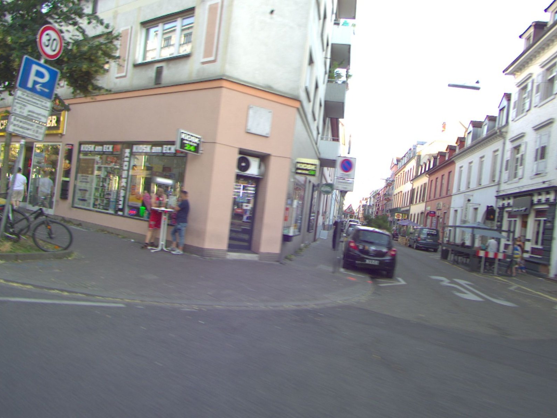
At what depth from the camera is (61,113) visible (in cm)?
1358

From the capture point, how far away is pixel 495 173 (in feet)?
76.9

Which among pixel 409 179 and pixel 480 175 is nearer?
pixel 480 175

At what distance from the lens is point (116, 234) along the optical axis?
441 inches

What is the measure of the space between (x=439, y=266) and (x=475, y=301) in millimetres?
8615

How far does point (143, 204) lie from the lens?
1090 cm

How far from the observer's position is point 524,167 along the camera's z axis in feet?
62.4

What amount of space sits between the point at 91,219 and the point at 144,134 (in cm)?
372

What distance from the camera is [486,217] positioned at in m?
24.1

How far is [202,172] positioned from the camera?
9.32m

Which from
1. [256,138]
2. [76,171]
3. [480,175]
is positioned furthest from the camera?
[480,175]

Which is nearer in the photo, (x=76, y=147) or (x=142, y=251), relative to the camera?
(x=142, y=251)

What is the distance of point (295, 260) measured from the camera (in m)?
10.9

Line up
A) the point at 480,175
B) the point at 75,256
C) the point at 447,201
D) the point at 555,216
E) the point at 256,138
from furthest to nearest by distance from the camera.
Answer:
the point at 447,201, the point at 480,175, the point at 555,216, the point at 256,138, the point at 75,256

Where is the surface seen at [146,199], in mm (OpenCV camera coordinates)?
(-3940, -269, 10597)

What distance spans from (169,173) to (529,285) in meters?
16.1

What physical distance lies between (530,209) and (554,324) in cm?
1341

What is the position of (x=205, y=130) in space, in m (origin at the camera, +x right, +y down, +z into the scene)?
(-1.94, -2.01, 9.37)

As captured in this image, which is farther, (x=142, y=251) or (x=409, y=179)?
(x=409, y=179)

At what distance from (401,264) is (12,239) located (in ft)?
44.3

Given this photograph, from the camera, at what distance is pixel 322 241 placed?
2185 cm

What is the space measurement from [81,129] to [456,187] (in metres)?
29.9

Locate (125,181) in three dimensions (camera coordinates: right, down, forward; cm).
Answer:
(-481, -84, 1119)
